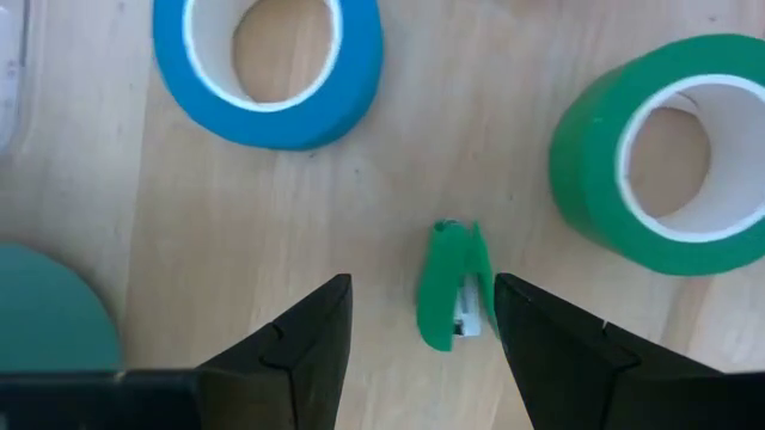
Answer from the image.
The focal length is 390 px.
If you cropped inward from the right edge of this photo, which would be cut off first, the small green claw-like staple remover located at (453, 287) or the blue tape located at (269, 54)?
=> the small green claw-like staple remover
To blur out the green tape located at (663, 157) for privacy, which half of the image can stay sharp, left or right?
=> left
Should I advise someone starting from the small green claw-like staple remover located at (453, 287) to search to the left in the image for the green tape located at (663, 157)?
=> no
